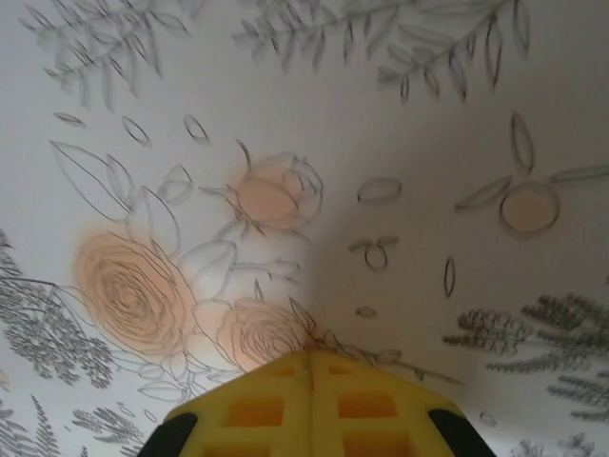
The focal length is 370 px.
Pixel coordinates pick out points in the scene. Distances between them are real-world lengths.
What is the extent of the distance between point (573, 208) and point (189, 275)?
8.2cm

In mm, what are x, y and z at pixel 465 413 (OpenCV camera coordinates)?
(36, 42, 83)

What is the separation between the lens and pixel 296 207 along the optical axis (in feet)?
0.254

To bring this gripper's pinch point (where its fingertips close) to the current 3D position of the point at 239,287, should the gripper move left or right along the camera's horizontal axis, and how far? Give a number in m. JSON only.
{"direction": "left", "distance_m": 0.018}

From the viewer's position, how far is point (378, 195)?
0.233 ft

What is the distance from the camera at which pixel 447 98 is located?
0.061 metres

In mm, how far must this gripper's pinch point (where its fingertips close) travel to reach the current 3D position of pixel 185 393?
45

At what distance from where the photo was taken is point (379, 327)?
82mm

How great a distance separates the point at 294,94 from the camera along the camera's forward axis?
0.069m

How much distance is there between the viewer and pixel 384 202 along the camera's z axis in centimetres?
7.1

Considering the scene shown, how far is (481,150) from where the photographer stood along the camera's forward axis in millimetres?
63

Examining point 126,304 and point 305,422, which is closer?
point 305,422

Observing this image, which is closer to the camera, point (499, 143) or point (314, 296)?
point (499, 143)

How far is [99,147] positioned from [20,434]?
0.149 metres

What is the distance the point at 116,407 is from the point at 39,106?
0.099 m

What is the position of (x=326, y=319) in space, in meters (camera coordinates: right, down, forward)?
(0.005, 0.021, 0.086)

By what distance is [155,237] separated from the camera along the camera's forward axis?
0.093 metres

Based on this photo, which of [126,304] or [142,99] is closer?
[142,99]

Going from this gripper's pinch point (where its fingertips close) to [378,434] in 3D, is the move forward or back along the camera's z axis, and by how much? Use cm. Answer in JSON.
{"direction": "back", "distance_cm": 3.5}

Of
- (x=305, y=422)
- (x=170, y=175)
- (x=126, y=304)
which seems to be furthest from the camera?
(x=126, y=304)

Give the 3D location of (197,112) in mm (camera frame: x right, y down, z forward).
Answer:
(-23, -24, 76)

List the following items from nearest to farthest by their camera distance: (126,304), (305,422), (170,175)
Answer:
(305,422) → (170,175) → (126,304)

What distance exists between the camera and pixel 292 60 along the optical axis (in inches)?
2.62

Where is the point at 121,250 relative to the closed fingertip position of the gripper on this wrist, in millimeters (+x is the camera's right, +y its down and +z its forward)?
(-51, -30, 5)

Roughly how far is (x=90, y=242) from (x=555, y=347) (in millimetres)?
113

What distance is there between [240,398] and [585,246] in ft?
0.222
